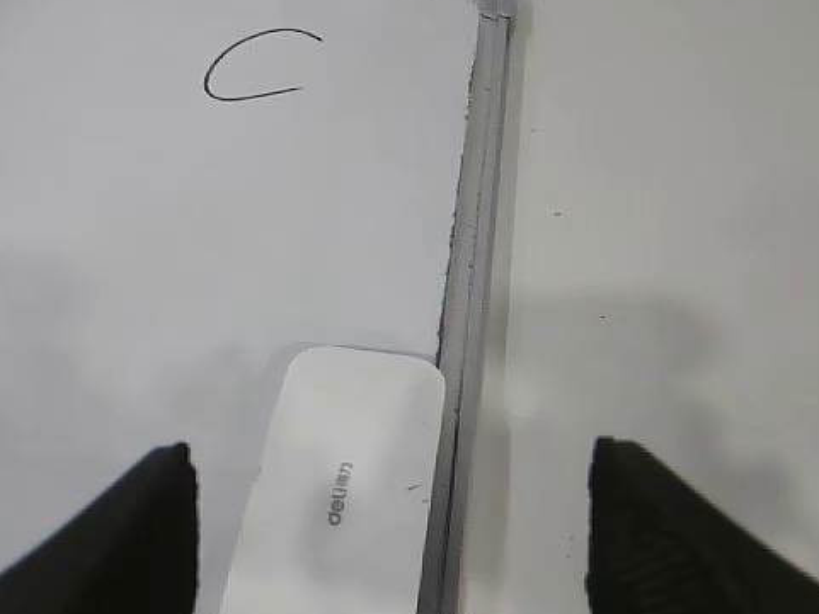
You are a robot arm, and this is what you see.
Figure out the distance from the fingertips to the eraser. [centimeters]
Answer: Approximately 16.9 centimetres.
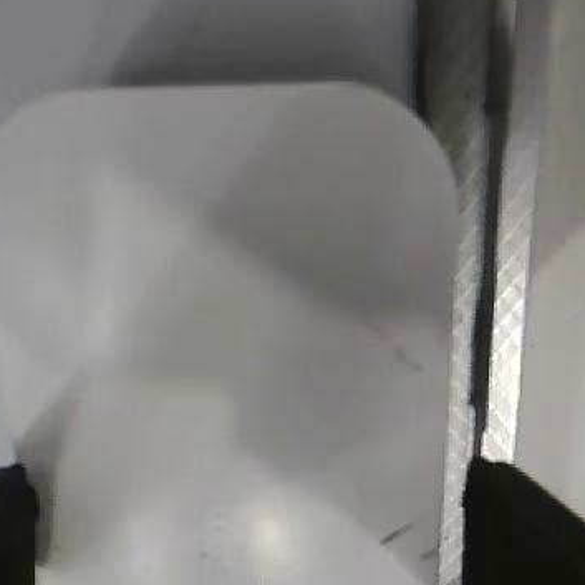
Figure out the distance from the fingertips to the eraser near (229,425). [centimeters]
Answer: Approximately 1.9 centimetres.
